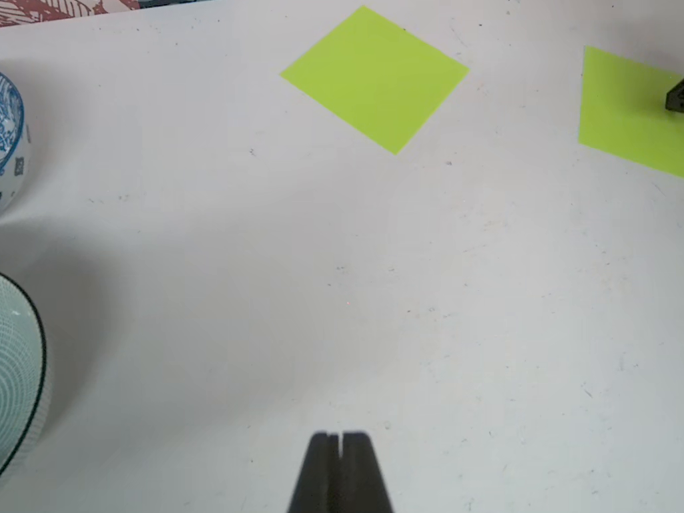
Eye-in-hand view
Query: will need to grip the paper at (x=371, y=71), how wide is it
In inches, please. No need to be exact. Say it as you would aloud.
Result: Five inches
